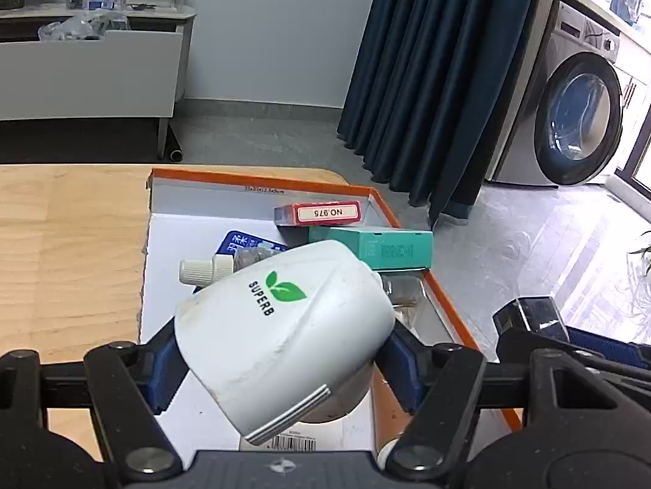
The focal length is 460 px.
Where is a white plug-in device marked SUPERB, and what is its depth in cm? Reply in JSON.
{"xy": [281, 334], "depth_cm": 11.3}
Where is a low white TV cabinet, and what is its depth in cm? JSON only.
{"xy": [63, 77], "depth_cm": 100.7}
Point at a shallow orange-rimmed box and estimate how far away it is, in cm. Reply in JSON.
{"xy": [441, 301], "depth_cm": 34.4}
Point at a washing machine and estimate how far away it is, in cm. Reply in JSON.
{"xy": [575, 107], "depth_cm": 146.6}
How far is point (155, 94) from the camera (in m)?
1.14
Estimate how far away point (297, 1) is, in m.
1.56
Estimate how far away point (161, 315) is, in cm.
32.6
